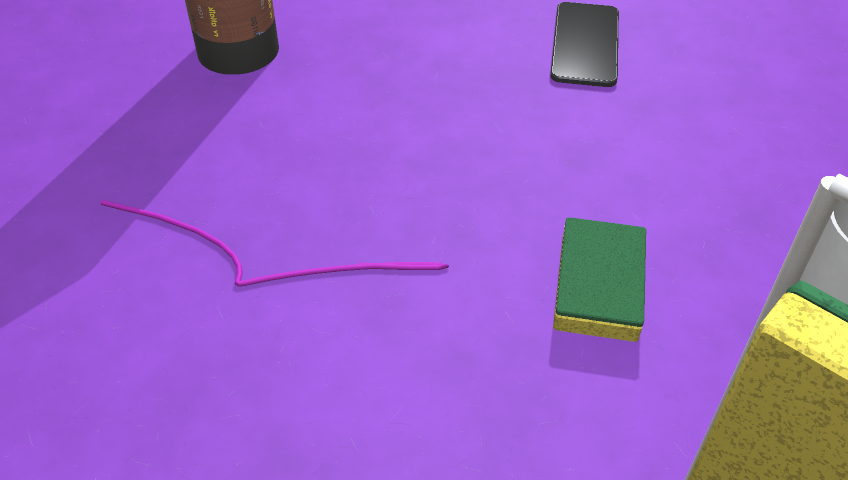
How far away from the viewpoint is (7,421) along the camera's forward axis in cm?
65.6

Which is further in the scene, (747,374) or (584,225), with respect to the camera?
(584,225)

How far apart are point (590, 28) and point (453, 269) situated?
1.242 ft

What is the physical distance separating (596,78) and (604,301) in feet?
1.024

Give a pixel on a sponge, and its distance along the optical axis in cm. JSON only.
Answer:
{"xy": [601, 280], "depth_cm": 71.4}

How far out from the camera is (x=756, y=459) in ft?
1.042

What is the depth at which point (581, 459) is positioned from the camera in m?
0.636

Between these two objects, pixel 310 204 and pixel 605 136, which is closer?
pixel 310 204

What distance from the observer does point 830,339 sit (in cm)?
27.5

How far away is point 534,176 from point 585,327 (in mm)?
186

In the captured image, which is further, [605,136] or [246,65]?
[246,65]

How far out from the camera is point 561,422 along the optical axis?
2.153 feet

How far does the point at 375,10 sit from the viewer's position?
102.1 centimetres

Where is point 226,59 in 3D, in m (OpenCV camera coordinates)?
(-0.205, -0.187, 0.925)

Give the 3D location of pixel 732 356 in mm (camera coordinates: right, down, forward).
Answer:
(241, 91, 696)

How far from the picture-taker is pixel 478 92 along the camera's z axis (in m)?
0.919

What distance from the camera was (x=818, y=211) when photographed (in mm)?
266

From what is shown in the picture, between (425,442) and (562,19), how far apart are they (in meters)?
0.548
